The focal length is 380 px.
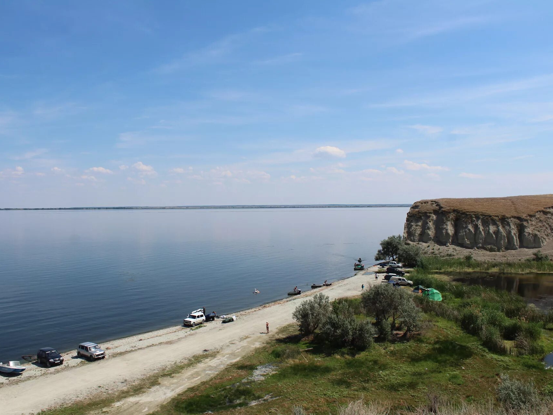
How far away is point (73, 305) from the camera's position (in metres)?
58.6

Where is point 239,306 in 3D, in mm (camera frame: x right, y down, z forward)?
(-5991, 16029, 61558)

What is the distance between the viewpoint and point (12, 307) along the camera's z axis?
5644cm

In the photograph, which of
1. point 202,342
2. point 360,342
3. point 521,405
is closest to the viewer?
point 521,405

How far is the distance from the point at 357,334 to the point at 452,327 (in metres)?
11.8

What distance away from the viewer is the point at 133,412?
2567 cm

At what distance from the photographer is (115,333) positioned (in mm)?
47891

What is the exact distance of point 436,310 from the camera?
148 ft

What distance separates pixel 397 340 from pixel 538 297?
102ft

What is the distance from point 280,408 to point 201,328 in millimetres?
26963

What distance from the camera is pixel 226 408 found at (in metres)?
24.6

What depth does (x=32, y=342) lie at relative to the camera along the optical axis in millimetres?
43408

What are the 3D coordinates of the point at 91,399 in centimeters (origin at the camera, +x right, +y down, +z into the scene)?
(-1378, 1431, 2818)

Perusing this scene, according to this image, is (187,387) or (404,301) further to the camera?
(404,301)

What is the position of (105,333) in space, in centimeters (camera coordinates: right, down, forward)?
(-2169, 1594, 4793)

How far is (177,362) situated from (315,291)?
121ft

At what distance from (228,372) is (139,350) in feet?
44.1

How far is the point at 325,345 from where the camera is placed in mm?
36851

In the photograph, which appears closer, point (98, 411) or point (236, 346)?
point (98, 411)

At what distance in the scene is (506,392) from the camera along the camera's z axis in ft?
68.8

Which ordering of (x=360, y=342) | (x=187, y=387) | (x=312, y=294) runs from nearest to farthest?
(x=187, y=387)
(x=360, y=342)
(x=312, y=294)

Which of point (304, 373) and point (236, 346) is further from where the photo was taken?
point (236, 346)

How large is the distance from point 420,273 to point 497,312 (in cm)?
2935
